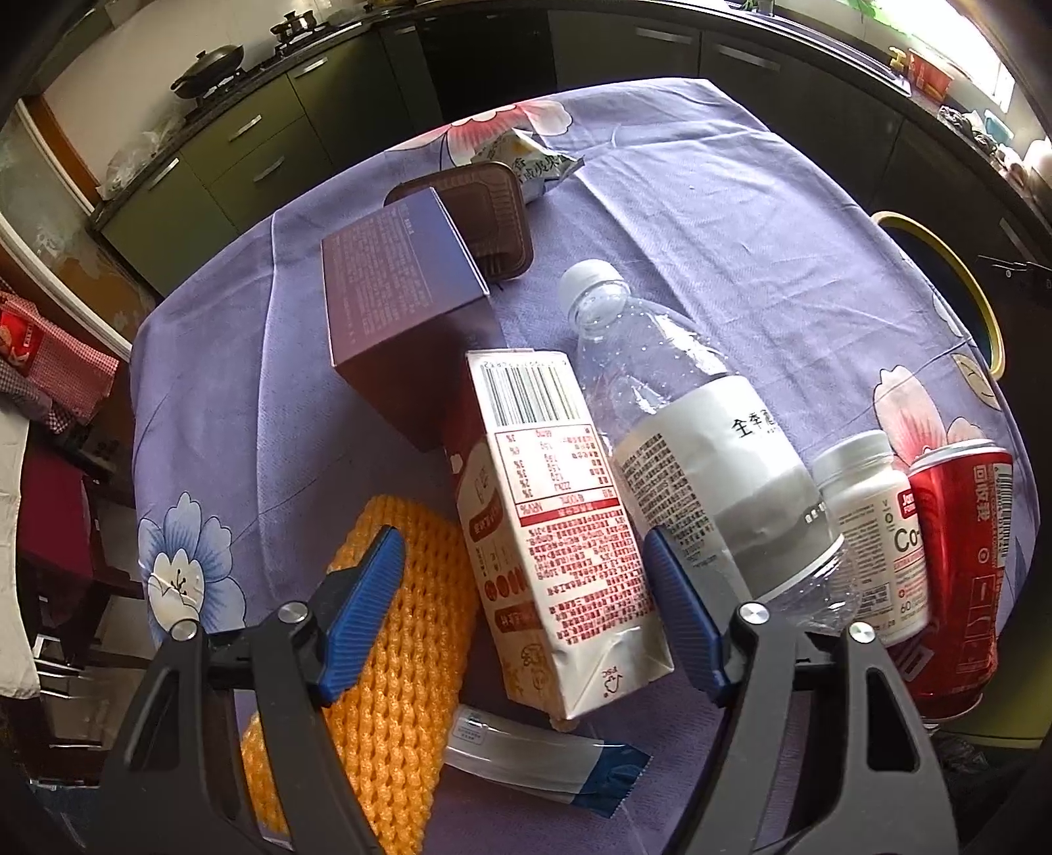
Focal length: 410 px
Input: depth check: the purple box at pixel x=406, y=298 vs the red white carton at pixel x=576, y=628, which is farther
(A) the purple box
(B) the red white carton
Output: A
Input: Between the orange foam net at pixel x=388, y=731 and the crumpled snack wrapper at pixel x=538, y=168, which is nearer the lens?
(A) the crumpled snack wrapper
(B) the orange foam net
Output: B
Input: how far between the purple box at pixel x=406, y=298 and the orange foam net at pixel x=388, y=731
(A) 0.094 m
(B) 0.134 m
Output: B
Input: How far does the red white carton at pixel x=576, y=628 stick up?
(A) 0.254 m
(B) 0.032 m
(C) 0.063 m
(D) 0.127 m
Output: C
